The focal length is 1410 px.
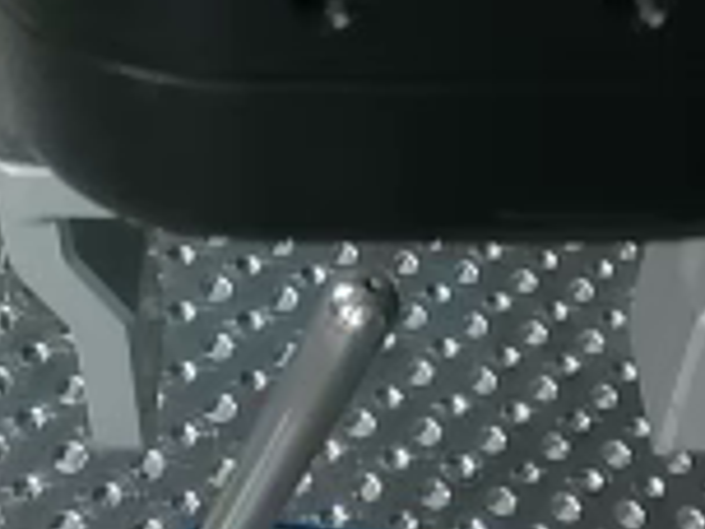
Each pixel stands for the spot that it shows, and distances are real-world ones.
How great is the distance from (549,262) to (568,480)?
0.266 ft

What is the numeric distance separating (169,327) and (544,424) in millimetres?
113

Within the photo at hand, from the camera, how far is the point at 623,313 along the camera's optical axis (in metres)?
0.448

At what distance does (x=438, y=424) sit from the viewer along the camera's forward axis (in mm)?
398

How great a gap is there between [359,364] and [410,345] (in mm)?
200

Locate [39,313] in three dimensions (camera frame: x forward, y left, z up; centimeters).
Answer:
(37.5, 8.4, -1.3)

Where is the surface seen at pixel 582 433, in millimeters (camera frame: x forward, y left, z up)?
(414, -67, -50)

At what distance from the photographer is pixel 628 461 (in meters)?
0.415

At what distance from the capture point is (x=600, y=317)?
1.458 feet

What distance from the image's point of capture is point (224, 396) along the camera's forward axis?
38.0 cm

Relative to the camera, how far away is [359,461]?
381 mm

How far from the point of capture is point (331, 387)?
8.59 inches

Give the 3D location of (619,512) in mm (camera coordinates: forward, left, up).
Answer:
(404, -76, -71)

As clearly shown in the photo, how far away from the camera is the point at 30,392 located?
14.12 inches

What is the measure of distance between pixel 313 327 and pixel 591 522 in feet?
0.678

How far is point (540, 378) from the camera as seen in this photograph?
1.384 ft
